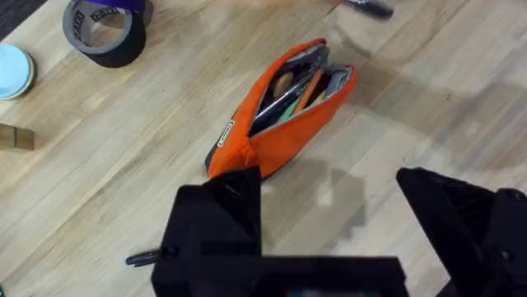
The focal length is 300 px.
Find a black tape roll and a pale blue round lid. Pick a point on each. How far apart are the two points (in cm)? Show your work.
Black tape roll: pixel (118, 54), depth ≈ 40.8 cm
Pale blue round lid: pixel (15, 63), depth ≈ 42.8 cm
Difference across the image ≈ 15.6 cm
Depth difference = 42.8 - 40.8 = 2.0 cm
Total distance = √(difference across the image² + depth difference²) = √(15.6² + 2.0²) = 15.7 cm
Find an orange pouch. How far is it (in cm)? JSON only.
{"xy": [248, 148], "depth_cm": 32.4}
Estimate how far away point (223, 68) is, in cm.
43.8
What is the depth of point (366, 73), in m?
0.436
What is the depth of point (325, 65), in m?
0.406
